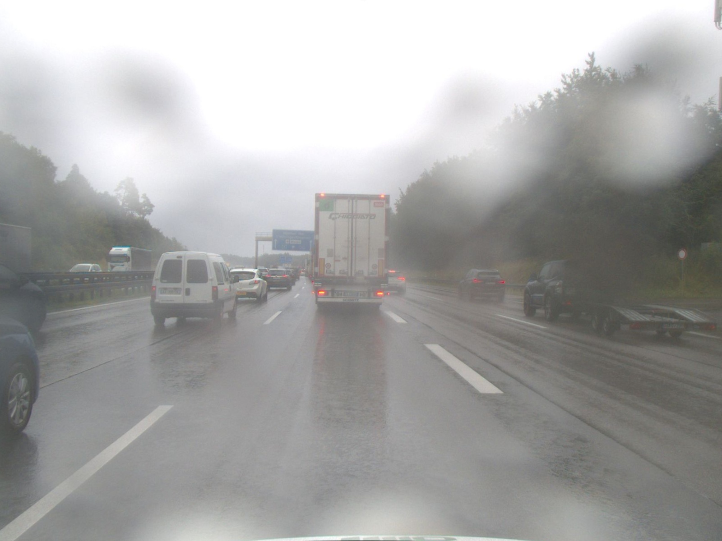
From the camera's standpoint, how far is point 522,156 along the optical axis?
7021 cm

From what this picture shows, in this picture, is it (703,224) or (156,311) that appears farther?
(703,224)

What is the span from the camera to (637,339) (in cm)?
1588

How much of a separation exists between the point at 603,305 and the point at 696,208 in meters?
43.8

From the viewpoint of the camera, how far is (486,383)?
390 inches

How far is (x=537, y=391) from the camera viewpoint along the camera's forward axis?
9183 millimetres

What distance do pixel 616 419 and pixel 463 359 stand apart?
186 inches

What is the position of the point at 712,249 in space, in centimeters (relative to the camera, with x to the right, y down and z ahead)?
(2127, -120, 4413)

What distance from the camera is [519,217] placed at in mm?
79170

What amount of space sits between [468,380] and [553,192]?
59.1 m

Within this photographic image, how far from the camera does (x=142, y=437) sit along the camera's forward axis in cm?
665

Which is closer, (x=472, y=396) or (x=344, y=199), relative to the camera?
(x=472, y=396)

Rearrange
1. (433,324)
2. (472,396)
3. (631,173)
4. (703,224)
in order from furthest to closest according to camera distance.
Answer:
(703,224), (631,173), (433,324), (472,396)

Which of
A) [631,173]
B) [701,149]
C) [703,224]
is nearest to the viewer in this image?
[631,173]

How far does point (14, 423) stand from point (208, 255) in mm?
12530

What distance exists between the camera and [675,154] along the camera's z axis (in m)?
56.1

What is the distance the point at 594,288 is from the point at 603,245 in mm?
38960

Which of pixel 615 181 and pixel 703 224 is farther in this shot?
pixel 703 224

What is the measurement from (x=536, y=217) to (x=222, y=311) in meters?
61.5

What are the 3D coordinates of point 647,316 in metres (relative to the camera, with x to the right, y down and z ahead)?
(6.24, 0.96, 15.86)

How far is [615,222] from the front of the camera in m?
47.4

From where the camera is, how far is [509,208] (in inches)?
3047

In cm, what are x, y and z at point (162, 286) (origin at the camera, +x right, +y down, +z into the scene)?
(-507, 40, 1858)
